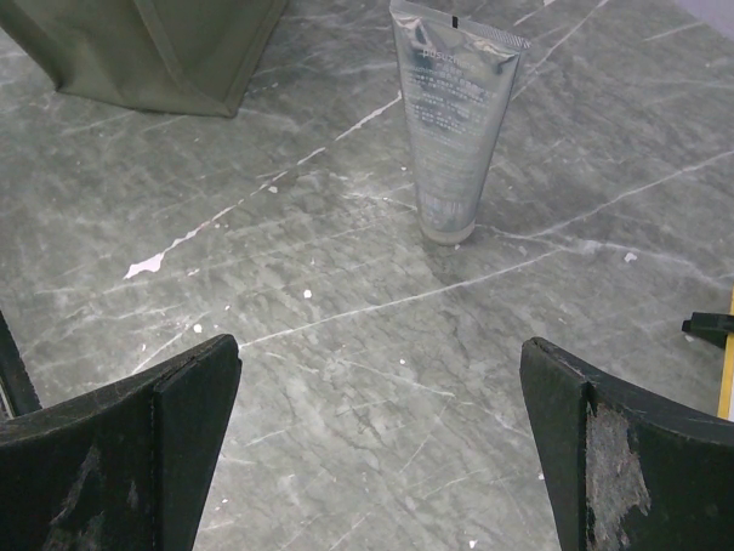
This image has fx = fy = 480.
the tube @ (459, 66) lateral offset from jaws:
4 cm right
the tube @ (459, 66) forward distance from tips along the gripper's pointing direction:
17 cm
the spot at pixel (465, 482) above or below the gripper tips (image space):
below
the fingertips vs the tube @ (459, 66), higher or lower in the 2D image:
lower
